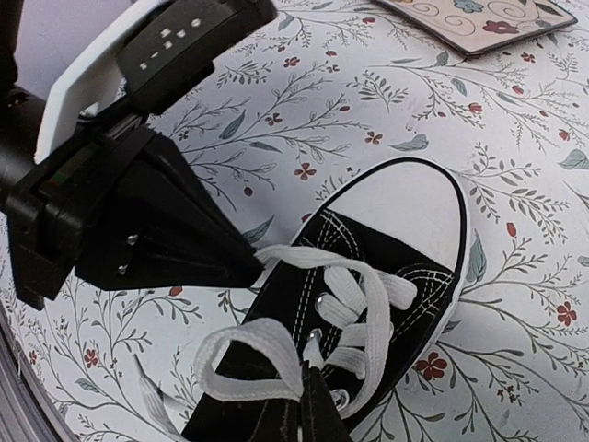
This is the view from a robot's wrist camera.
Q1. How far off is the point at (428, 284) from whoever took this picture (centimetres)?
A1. 12.3 cm.

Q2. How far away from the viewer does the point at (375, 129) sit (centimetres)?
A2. 21.7 cm.

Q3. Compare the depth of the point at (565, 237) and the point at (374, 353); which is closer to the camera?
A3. The point at (374, 353), it seems.

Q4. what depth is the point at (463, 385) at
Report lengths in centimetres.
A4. Around 13.1 cm.

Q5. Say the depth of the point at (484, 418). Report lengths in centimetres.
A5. About 11.9 cm from the camera.

